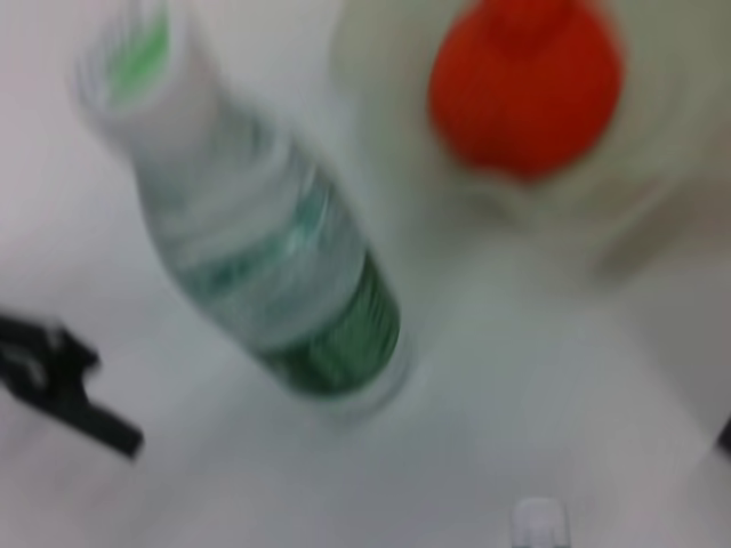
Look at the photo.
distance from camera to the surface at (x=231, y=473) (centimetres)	31.3
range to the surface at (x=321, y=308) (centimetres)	22.5
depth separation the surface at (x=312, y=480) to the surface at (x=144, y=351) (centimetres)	5.9
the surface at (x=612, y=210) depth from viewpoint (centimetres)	32.4
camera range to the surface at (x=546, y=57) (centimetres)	29.2
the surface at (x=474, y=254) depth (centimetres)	33.4
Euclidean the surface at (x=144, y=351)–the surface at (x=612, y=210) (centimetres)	24.3
